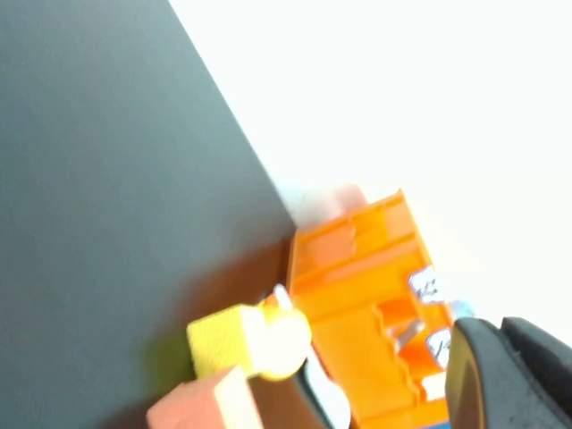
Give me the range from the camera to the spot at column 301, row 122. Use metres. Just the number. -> 0.573
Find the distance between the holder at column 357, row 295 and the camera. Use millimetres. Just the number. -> 459
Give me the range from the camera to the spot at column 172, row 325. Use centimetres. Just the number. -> 28.9
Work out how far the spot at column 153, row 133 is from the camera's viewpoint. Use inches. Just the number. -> 13.9
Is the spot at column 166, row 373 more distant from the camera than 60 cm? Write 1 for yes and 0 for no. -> 0
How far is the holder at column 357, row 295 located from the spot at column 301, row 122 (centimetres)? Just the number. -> 20.8
